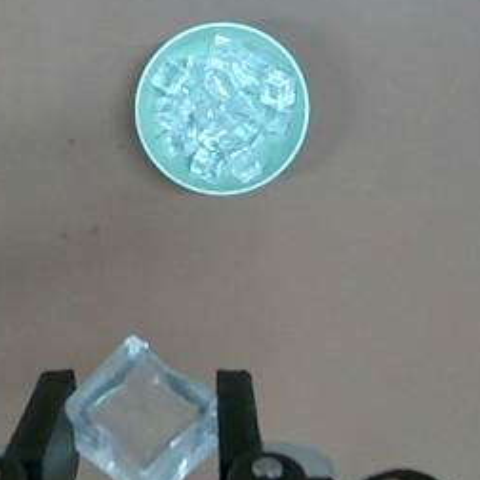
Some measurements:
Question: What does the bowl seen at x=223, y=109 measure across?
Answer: 135 millimeters.

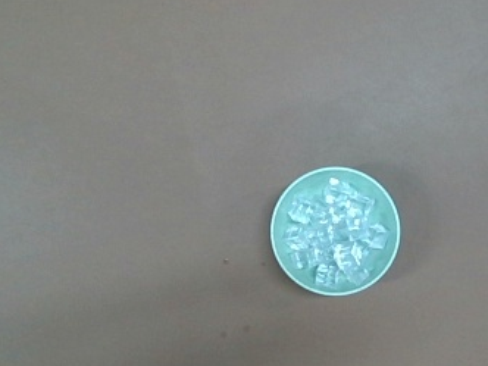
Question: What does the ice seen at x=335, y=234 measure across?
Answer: 104 millimeters.

